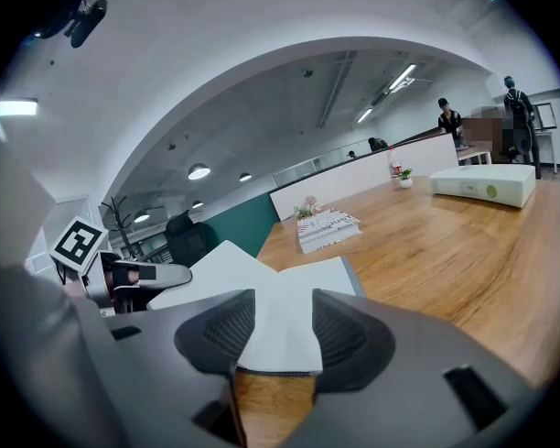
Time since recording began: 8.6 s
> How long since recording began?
8.6 s
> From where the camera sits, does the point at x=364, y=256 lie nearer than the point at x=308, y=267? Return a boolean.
True
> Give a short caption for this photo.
Gripper view of an office table
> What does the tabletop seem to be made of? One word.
Wood
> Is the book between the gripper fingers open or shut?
It is open, showing blank white pages.
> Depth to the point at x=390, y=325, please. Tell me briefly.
Close to 4.5 centimetres.
